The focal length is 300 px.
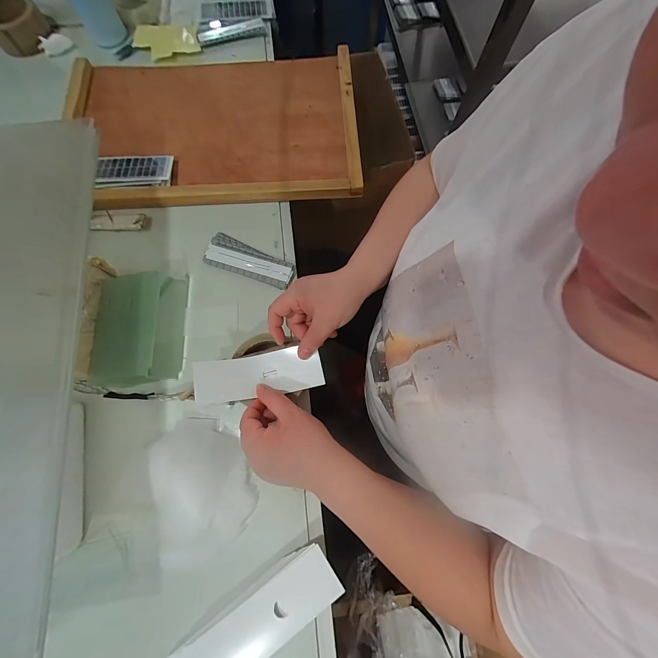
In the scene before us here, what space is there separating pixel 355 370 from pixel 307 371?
33.0cm

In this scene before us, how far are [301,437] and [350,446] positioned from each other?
0.357 meters

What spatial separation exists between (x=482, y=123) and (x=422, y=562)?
39.9cm

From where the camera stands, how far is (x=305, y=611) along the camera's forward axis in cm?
31.0

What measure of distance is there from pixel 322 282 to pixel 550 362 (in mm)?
214

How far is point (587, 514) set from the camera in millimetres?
178

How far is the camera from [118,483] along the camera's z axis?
36.5 cm

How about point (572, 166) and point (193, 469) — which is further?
point (193, 469)

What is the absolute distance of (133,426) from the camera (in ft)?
1.241

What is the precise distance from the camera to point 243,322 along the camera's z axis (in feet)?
1.390

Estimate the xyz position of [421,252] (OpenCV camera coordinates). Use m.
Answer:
(0.093, -0.077, 0.305)

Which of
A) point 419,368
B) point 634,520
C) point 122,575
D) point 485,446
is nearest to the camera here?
point 634,520

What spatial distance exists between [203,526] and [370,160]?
1105mm

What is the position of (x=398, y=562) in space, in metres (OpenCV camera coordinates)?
(0.065, 0.217, 0.283)

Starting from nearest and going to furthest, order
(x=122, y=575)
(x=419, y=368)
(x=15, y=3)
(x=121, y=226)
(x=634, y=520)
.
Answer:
(x=634, y=520) < (x=419, y=368) < (x=122, y=575) < (x=121, y=226) < (x=15, y=3)

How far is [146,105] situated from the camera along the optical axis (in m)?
0.530

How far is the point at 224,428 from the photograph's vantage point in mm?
381

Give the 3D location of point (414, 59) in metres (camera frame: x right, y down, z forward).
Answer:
(0.319, -1.012, 1.139)

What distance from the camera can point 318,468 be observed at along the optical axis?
284mm

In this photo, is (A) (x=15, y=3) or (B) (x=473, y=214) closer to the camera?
(B) (x=473, y=214)

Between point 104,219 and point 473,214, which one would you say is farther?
point 104,219

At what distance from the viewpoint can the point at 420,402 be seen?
10.99 inches

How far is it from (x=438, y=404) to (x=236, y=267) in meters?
0.333
